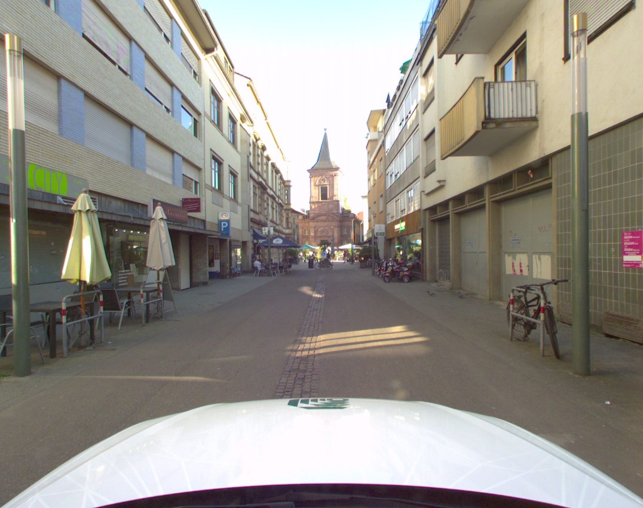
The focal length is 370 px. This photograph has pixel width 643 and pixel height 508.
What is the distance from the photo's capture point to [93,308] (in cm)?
654

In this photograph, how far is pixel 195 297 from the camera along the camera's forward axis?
1338 cm

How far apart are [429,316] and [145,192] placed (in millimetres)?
10112

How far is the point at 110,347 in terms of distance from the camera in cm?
626

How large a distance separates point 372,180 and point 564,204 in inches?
1339

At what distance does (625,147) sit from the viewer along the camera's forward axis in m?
6.42

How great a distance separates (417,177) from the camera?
67.2 ft

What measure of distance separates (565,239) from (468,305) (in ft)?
11.1

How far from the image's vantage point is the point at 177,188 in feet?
51.0

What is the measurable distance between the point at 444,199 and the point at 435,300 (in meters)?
5.47

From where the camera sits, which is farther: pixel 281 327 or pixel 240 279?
pixel 240 279

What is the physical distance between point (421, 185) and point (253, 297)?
10.2 m

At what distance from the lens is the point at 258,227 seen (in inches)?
1360

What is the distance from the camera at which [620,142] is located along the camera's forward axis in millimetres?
6504

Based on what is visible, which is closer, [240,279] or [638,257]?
[638,257]

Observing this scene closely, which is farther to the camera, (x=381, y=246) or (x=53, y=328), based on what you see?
(x=381, y=246)

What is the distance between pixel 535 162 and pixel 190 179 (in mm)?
15318

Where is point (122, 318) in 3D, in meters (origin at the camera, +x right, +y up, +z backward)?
(-4.92, -1.57, -9.10)

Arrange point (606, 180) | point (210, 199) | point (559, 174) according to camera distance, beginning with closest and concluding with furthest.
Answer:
point (606, 180) < point (559, 174) < point (210, 199)

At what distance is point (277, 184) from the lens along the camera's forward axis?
4923 cm

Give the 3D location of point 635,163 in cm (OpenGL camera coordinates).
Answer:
(510, 145, -620)

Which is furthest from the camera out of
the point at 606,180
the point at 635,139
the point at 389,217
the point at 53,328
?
the point at 389,217

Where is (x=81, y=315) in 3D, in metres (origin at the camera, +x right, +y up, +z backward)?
(-4.34, -1.10, -6.66)
